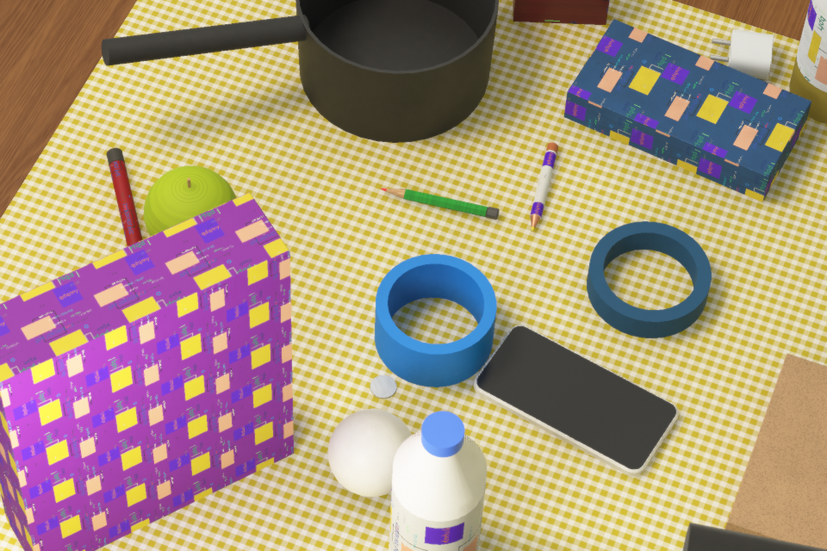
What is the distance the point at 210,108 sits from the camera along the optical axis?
2.048 meters

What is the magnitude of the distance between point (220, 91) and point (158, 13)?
0.341ft

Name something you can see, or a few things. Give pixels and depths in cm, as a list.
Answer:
- marker (124, 196): 197.6 cm

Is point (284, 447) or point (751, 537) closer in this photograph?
point (751, 537)

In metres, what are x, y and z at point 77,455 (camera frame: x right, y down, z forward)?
(-0.235, 0.127, 1.687)

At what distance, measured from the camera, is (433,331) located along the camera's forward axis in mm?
1927

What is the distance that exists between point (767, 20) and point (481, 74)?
4.682 feet

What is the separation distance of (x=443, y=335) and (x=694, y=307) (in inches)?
7.95

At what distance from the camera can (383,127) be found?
201.7 centimetres

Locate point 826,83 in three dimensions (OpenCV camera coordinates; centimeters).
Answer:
(34.7, -16.2, 201.9)

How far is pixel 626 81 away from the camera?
203.3cm

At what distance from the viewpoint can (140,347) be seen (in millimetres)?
1624

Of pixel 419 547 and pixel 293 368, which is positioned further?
pixel 293 368

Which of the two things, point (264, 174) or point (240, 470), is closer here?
point (240, 470)

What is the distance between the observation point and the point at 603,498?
1844 mm

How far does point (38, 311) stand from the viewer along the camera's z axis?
1.599 metres

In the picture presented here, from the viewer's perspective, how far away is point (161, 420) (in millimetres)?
1712

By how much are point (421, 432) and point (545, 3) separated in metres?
0.557
